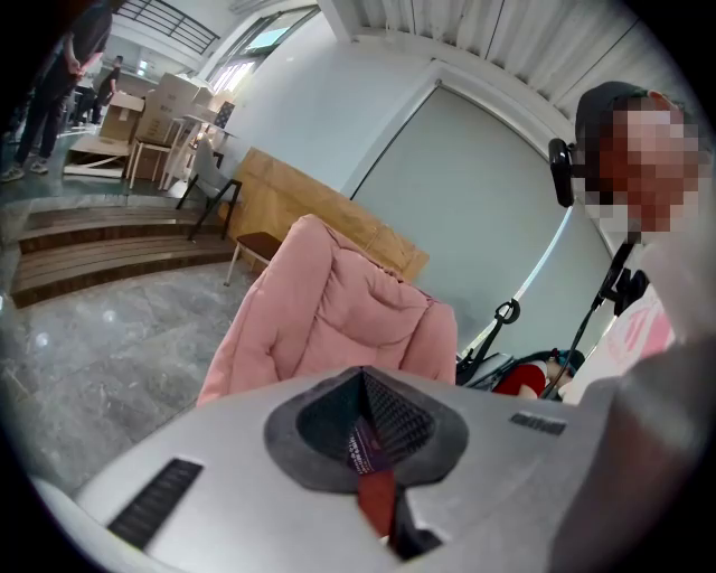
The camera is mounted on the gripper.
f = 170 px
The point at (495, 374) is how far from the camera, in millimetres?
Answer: The depth is 765 millimetres.
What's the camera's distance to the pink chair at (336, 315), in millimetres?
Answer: Estimated at 425 millimetres.
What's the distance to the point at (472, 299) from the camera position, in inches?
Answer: Somewhere near 50.7 inches.
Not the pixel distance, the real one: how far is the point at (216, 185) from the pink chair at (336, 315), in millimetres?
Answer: Estimated: 1341 millimetres.
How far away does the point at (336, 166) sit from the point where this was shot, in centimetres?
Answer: I'd say 118.0 centimetres.
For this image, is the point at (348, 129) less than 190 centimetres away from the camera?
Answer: Yes
